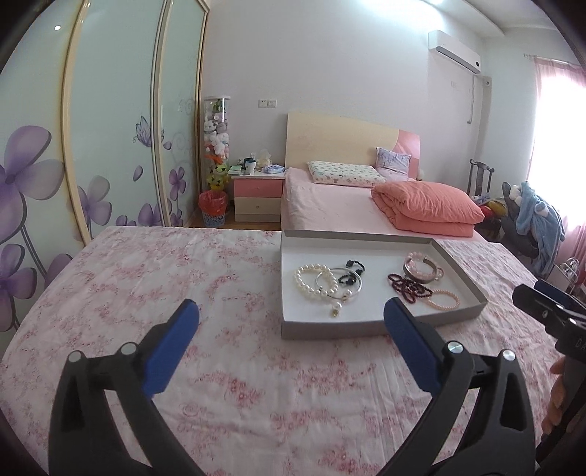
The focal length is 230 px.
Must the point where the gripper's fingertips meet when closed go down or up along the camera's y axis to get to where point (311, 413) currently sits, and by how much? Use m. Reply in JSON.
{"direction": "down", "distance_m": 0.129}

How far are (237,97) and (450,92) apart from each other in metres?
2.520

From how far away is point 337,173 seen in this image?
1813 mm

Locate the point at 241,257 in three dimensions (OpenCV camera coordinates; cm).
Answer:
(-8.5, 3.2, 37.5)

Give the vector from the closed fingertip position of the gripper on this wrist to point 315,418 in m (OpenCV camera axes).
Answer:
(0.022, 0.132, 0.029)

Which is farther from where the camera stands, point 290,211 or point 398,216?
point 290,211

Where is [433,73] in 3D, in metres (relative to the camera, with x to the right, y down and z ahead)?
(1.665, -1.948, 1.696)

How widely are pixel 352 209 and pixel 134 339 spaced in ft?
4.492

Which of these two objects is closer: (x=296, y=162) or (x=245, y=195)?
(x=245, y=195)

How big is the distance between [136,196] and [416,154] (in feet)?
8.605

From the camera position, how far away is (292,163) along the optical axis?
2114 mm

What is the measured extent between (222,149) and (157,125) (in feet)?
2.624

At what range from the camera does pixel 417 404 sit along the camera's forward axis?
0.527ft

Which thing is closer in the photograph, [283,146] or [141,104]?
[141,104]

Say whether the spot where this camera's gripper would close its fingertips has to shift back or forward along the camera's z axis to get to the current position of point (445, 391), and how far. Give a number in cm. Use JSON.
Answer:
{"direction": "back", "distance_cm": 8.8}

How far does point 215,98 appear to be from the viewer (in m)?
1.666

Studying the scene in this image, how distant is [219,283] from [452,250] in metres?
0.520

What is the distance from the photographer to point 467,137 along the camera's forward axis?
2.095 metres

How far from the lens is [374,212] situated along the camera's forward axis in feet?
4.656

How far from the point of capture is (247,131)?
2.001 m

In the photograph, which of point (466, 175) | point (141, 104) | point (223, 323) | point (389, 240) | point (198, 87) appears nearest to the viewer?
point (223, 323)

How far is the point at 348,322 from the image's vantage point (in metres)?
0.227

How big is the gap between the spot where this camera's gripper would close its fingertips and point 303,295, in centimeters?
18.2

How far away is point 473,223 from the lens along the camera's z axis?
1155mm

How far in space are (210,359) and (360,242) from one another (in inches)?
12.84

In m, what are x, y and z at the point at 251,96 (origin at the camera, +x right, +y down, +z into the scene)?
(-0.391, -1.370, 1.827)

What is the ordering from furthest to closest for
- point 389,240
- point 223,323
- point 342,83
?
1. point 342,83
2. point 389,240
3. point 223,323
